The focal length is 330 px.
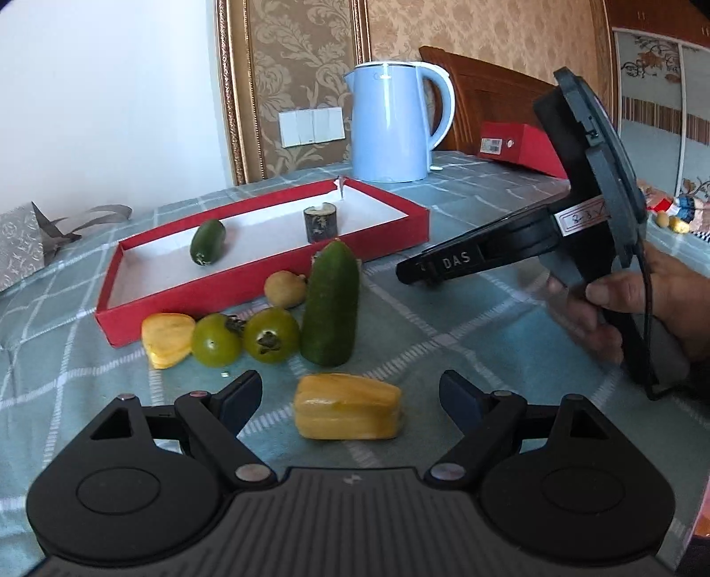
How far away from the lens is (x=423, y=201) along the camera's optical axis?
0.47m

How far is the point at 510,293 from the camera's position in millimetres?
248

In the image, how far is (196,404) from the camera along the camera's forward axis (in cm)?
8.7

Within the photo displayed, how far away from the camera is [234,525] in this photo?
0.04 meters

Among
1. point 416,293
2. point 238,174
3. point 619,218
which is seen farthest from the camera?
point 238,174

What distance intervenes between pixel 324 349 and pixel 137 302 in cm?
14.4

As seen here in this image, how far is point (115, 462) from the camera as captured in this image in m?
0.05

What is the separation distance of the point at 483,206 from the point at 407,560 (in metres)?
0.47

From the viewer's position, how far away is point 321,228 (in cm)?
33.2

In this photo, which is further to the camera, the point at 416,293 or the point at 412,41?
the point at 412,41

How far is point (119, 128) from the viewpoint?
57.2 centimetres

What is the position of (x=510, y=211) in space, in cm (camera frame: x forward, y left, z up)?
(42.3, -22.5, 12.0)

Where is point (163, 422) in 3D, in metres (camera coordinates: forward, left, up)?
(0.082, 0.056, -0.038)

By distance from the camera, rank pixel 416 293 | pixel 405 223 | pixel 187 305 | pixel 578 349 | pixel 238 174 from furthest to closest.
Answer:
pixel 238 174
pixel 405 223
pixel 416 293
pixel 187 305
pixel 578 349

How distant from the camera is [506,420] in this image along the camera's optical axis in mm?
79

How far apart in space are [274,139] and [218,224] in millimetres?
487

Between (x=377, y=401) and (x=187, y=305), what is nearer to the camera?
(x=377, y=401)

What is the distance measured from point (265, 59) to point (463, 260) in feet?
2.43

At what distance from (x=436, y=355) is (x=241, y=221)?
31.2 centimetres

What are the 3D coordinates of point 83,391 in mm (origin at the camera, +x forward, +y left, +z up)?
(172, 191, -68)

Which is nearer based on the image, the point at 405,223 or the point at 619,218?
the point at 619,218

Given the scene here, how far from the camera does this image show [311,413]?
13.8cm

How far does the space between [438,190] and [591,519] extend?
21.36 inches
